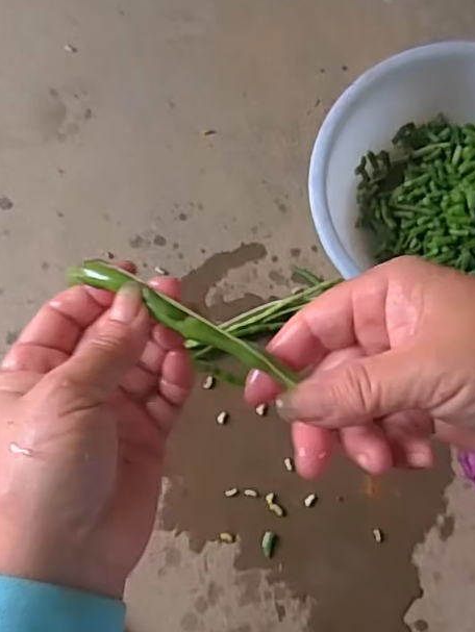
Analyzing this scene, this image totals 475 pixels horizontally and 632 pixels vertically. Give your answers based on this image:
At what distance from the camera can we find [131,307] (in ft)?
0.805

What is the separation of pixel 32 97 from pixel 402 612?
755 millimetres

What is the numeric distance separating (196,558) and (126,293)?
19.06 inches

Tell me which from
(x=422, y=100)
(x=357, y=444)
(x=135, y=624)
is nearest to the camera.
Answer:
(x=357, y=444)

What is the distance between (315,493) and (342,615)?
12.5 centimetres

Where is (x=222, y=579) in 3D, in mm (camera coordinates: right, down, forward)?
(-16, 276, 646)

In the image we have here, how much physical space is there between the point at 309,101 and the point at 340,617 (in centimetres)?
61.8

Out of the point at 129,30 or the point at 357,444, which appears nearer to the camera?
the point at 357,444

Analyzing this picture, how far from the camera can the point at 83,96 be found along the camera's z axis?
2.679ft

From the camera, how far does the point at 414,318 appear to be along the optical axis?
228mm

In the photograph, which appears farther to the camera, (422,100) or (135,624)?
(422,100)

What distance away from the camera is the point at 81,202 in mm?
773

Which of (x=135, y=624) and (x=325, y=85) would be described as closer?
(x=135, y=624)

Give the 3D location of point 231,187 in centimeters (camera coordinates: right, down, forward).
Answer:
(-0.7, -15.9, 77.9)

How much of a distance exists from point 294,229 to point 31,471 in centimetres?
60.0

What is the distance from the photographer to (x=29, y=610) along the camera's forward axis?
191 millimetres

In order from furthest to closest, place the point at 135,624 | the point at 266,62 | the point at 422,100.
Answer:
the point at 266,62, the point at 422,100, the point at 135,624

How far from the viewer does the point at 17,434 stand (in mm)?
209

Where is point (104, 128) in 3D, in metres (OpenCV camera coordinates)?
(-0.171, -0.241, 0.803)

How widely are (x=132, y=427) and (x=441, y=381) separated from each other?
12.5 cm

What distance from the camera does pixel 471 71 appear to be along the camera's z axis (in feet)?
2.422

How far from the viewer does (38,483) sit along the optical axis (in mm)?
201

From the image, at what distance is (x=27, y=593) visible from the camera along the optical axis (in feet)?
0.633
